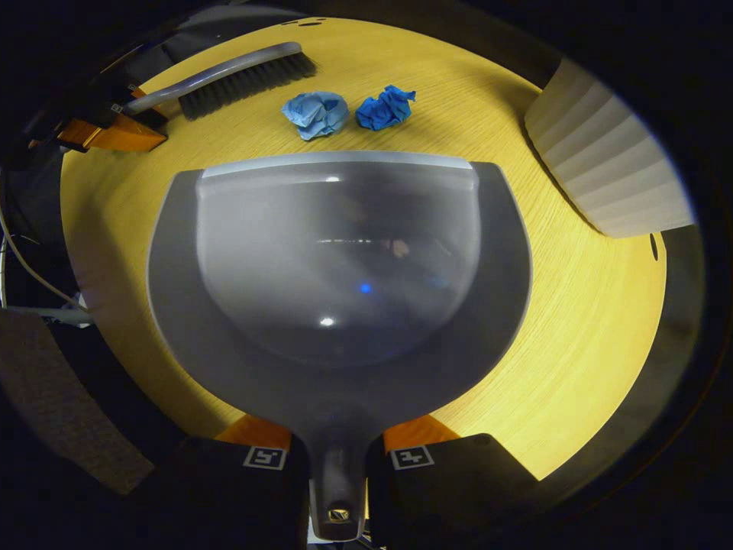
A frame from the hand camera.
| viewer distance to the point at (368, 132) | 13.1 cm |
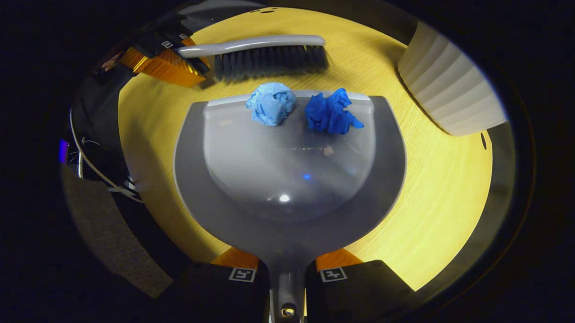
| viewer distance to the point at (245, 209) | 12.2 cm |
